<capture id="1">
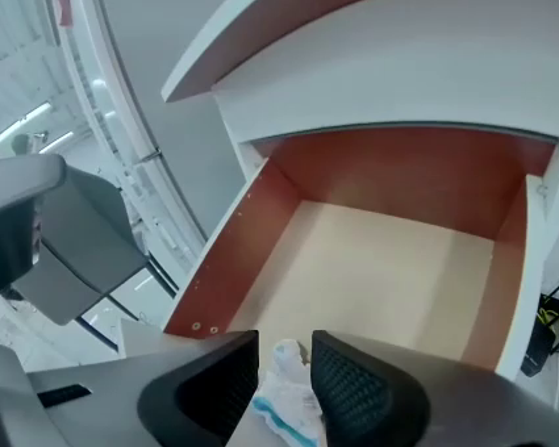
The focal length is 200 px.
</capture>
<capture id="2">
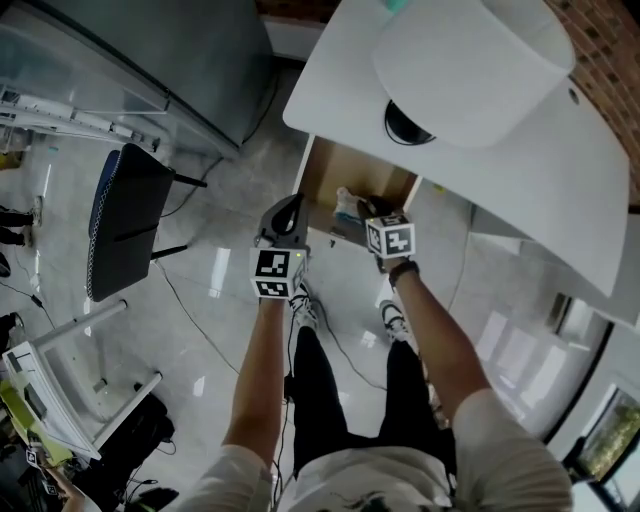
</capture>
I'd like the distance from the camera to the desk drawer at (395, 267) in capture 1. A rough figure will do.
8 inches.

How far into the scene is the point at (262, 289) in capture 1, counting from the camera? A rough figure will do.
11 inches.

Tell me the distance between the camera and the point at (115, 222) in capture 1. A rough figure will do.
19 inches.

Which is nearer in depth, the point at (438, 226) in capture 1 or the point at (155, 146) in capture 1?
The point at (438, 226) in capture 1.

